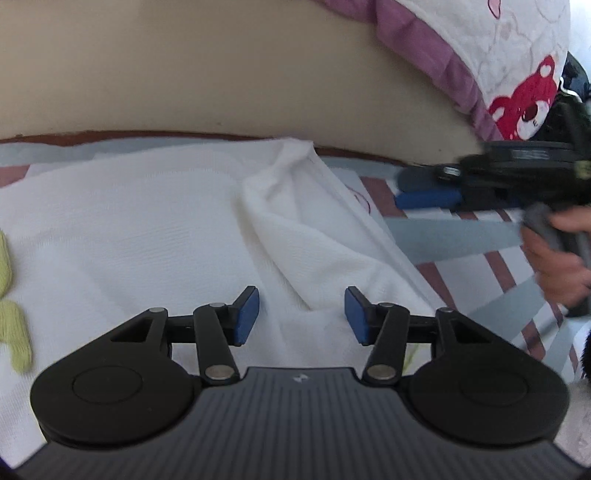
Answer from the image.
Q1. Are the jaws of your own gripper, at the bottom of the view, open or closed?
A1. They are open, with a gap between the two tips.

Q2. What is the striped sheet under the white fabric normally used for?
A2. Covering a bed

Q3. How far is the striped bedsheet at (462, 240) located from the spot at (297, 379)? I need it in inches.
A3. 13.8 inches

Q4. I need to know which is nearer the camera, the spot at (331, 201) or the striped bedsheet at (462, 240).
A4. the spot at (331, 201)

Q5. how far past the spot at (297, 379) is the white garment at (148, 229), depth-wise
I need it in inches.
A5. 4.3 inches

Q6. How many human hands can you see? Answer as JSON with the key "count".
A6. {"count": 1}

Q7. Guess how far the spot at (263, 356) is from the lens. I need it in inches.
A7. 5.8 inches

